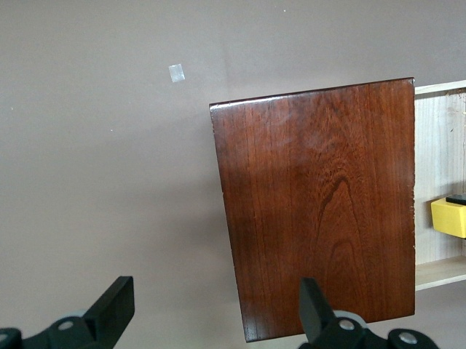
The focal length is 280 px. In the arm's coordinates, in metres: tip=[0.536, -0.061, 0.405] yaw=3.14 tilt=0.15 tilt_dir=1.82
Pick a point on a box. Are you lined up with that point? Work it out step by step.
Box: pixel (321, 204)
Spot straight below the gripper: (221, 190)
Gap right in the picture ≈ 0.131 m
Gap up in the picture ≈ -0.024 m
Picture right, in the arm's axes = (cos(yaw), sin(yaw)) = (cos(3.14), sin(3.14)) = (-1.000, 0.002)
Picture up, in the arm's axes = (-sin(yaw), cos(yaw)) = (-0.002, -1.000)
Move = gap right · picture right + gap up · picture up = 0.131 · (-1.000, 0.002) + (-0.024) · (-0.002, -1.000) = (-0.131, 0.024) m
New position = tip + move = (0.536, -0.061) + (-0.131, 0.024) = (0.405, -0.037) m
Length of the move = √((-0.131)² + 0.024²) = 0.133 m
Lined up (within 0.02 m)? 0.133 ≥ 0.02, so no
